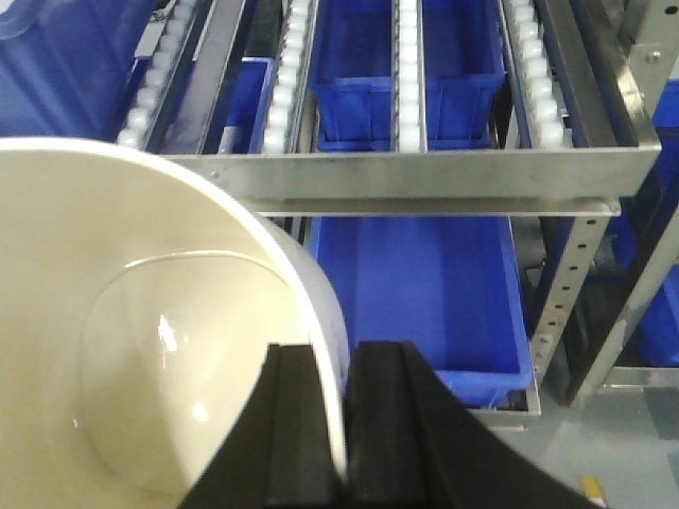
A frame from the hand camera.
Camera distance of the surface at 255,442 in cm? Depth: 8.1 centimetres.
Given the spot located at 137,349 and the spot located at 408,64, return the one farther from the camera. The spot located at 408,64 is the more distant one.
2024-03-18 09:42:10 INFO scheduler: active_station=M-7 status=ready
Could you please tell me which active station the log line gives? The active station is M-7.
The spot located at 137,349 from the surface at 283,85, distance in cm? Best guess: 48.4 centimetres.
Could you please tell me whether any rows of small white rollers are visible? Yes, there are rows of small white rollers near the top of the picture.
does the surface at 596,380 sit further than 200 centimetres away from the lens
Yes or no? no
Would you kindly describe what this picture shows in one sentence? A rounded cream-coloured object is close to the camera beside a dark gripper part, with a metal roller rack and blue bins behind it.
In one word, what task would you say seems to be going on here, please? Handling
